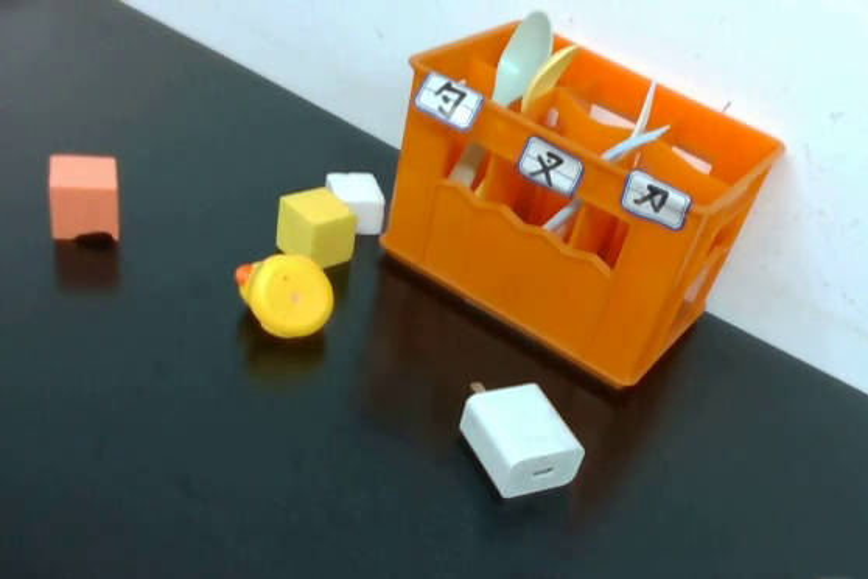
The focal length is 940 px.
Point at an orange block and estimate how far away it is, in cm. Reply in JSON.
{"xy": [81, 179], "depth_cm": 54.5}
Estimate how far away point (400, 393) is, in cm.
52.1
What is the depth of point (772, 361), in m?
0.64
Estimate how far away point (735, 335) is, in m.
0.65
